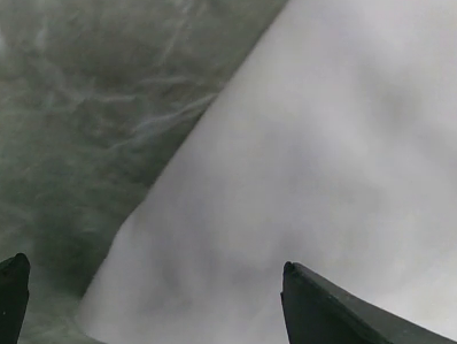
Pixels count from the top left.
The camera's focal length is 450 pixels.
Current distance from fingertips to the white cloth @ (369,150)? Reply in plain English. Estimated at 8.2 cm.
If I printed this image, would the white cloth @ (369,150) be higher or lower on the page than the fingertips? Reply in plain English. In the image, the white cloth @ (369,150) appears higher than the fingertips.
